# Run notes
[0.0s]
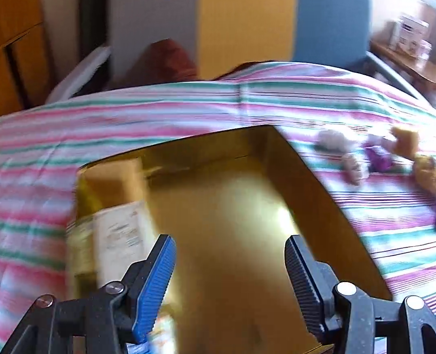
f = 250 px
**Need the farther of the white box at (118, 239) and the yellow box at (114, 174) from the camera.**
the yellow box

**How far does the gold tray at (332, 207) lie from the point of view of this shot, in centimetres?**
24.4 cm

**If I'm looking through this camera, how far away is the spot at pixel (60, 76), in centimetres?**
115.2 cm

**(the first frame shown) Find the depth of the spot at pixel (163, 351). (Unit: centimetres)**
16.7 cm

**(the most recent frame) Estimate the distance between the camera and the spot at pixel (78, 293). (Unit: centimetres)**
19.0 cm

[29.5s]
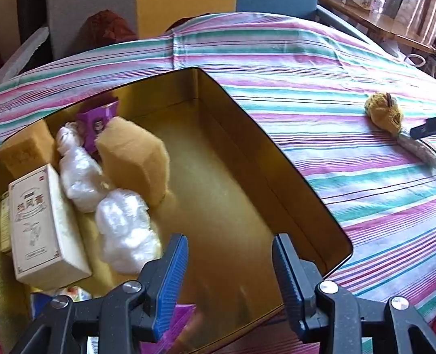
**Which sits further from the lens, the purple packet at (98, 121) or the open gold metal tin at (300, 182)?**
the purple packet

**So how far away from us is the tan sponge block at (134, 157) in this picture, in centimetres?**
18.8 cm

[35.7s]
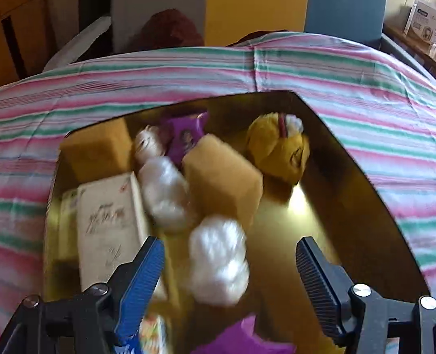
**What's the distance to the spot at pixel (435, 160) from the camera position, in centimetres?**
30.2 cm

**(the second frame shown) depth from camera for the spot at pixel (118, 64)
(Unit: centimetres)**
39.1 cm

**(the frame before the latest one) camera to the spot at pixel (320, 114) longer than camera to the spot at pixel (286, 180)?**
yes

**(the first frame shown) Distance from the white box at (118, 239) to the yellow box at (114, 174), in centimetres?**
7.7 cm

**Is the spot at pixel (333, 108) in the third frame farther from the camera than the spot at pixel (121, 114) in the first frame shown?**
no

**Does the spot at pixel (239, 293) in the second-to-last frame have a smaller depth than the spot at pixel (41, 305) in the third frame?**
no

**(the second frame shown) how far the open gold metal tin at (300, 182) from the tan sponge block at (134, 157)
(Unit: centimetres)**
13.3 cm

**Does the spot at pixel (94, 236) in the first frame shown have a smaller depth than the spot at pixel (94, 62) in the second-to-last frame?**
yes

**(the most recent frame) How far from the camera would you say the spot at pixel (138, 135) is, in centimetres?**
24.5 cm

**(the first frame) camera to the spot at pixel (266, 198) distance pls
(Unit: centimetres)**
31.1 cm

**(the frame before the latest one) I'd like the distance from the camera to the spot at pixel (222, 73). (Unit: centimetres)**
38.2 cm

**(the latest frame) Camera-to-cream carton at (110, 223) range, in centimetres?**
16.6 cm

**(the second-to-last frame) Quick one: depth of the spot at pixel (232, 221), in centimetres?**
22.5 cm

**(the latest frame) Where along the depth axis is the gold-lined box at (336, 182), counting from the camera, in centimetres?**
23.8 cm

